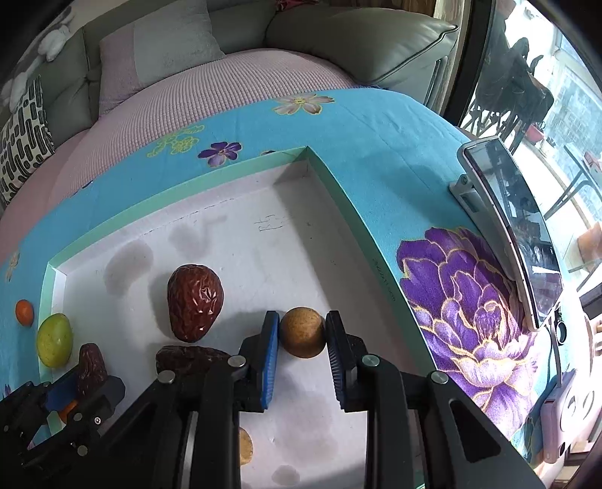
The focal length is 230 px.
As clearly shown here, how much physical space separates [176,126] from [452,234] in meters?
0.379

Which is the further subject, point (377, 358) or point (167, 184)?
point (167, 184)

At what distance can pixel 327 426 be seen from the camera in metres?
0.101

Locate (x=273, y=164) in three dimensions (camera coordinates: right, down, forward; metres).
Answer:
(-0.020, -0.072, 0.165)

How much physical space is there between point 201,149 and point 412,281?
240mm

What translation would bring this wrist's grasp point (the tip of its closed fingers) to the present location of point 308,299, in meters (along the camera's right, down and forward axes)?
(0.004, -0.012, 0.007)

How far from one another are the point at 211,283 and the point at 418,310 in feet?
0.404

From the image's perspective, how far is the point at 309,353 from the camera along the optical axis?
0.106m

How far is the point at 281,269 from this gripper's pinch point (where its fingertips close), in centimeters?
3.6

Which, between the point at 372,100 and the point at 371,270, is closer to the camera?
the point at 371,270

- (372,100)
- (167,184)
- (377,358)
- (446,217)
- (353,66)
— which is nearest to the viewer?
(377,358)

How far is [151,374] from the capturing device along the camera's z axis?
0.376ft

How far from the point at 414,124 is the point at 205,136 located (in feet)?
0.836

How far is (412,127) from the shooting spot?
22.2 centimetres

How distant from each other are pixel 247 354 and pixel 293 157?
14.2cm

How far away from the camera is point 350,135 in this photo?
0.213m

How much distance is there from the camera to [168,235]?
0.164 meters

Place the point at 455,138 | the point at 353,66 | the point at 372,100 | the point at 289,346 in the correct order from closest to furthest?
the point at 289,346 → the point at 455,138 → the point at 372,100 → the point at 353,66

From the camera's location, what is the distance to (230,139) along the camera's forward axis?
0.220 m

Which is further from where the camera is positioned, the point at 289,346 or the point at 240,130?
the point at 240,130

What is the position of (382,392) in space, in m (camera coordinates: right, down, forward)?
(0.026, 0.042, 0.060)

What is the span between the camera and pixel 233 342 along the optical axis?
12.6 centimetres

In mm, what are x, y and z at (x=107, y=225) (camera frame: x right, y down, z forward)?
(-163, -28, 144)

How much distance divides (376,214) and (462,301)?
0.089 metres

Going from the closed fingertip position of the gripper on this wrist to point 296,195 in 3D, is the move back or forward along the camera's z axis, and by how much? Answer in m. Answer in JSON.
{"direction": "forward", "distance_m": 0.045}

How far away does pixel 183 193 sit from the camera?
156 millimetres

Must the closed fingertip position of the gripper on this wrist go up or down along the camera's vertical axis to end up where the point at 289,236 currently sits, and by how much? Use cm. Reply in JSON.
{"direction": "up", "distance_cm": 5.2}
